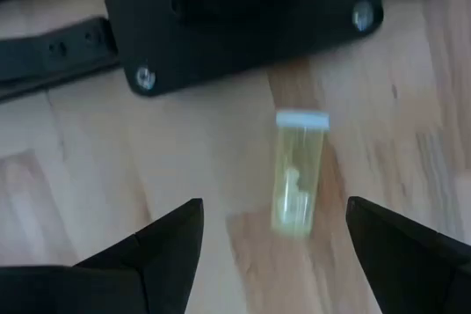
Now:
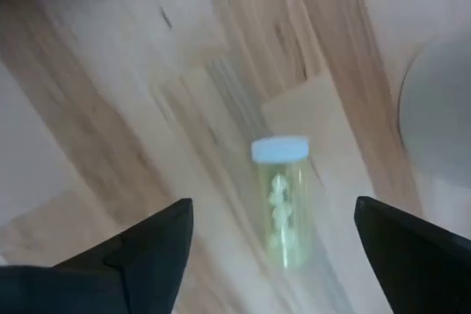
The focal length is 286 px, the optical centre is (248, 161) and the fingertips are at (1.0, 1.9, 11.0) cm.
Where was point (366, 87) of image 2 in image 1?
out of view
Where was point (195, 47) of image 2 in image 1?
[412, 118]
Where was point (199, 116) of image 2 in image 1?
[397, 173]
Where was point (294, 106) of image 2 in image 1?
out of view
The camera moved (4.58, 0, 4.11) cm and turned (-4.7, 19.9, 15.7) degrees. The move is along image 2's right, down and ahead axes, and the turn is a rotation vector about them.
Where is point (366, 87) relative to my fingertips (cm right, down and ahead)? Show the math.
Match in image 1: out of view, so can't triangulate
Depth by eye: about 16.1 cm
Right of the camera = (x - centre x) * depth / focal length = (366 - 248) * 16.1 / 286 = 6.6 cm
Down from the camera = (y - centre y) * depth / focal length = (87 - 161) * 16.1 / 286 = -4.2 cm
Offset = (right, down, depth) - fingertips = (6.6, -4.2, 16.1) - (1.0, 1.9, 11.0) = (5.6, -6.1, 5.1) cm
Would closing now pinch that exact spot? no
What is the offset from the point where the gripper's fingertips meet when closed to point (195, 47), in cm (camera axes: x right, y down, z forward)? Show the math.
Match in image 1: (412, 118)
Lens distortion: small
With the camera's turn undone = (412, 118) rotated by (4.7, -19.9, -15.7) degrees = (283, 74)
Parallax in x = 283 - 195 = 88 px
Pixels from centre = 283 - 248 = 35 px
Depth = (focal length * move right - pixels from centre * move ahead) / parallax = (286 * 4.58 - 35 * 4.11) / 88 = (1309.88 - 143.85) / 88 = 1166.03 / 88 = 13.3 cm
Right of the camera = (x - centre x) * depth / focal length = (195 - 248) * 13.3 / 286 = -2.5 cm
Down from the camera = (y - centre y) * depth / focal length = (47 - 161) * 13.3 / 286 = -5.3 cm
Offset = (right, down, depth) - fingertips = (-2.5, -5.3, 13.3) - (1.0, 1.9, 11.0) = (-3.5, -7.2, 2.3) cm
Would closing now pinch that exact spot? no
